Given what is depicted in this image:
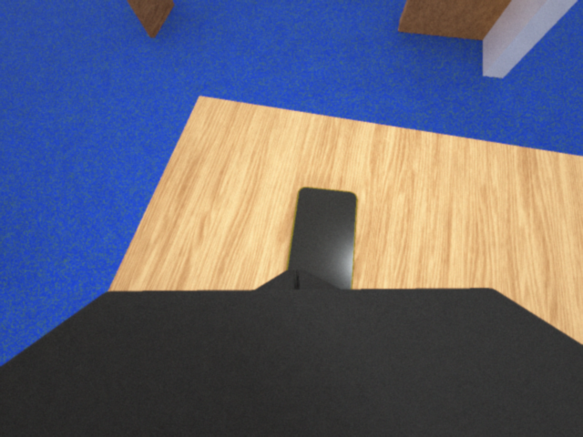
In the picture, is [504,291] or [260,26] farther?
[260,26]

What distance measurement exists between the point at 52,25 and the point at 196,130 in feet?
7.586

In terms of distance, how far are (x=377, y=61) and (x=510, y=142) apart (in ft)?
2.626

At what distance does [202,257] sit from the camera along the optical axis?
9.59 inches

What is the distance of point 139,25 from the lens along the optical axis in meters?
1.441

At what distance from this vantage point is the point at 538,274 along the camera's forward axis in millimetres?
218

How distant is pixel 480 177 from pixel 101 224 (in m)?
1.374

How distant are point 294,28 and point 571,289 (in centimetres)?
172.0

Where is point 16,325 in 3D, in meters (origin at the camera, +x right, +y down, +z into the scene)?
(-1.169, 0.456, 0.905)

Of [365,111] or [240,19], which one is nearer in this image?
[365,111]

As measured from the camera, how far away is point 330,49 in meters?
1.271

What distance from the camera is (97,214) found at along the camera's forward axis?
1038mm

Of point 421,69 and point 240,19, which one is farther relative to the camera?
point 240,19

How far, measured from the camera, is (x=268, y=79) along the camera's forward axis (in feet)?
4.034

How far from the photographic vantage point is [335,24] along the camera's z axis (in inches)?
52.46

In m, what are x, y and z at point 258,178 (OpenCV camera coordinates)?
(-0.042, -0.050, 0.269)

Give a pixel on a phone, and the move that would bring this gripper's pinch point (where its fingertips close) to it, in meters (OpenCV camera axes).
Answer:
[324, 235], offset (0.034, -0.011, 0.122)

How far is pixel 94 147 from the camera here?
1.160 metres
